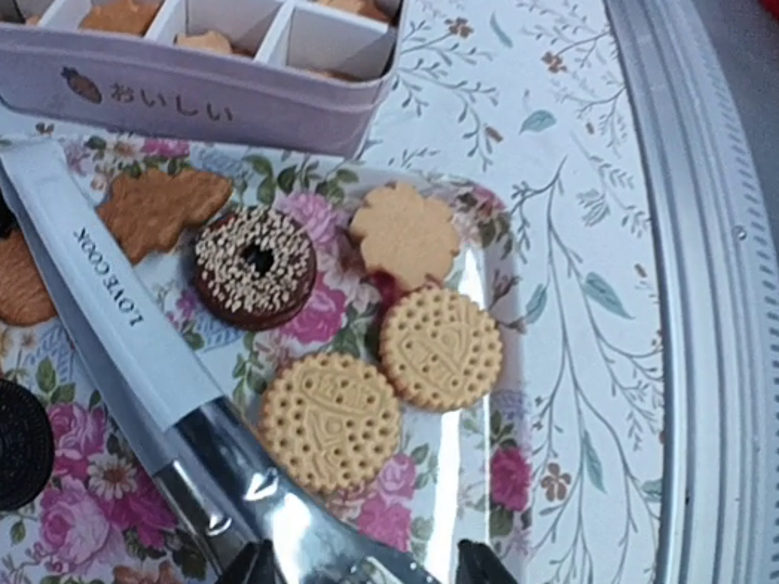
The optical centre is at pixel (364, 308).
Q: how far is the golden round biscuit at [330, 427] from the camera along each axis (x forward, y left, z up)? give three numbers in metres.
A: [0.166, 0.011, -0.039]
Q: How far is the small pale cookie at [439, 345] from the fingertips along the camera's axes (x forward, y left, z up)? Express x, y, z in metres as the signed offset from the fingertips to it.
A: [0.090, -0.027, 0.038]
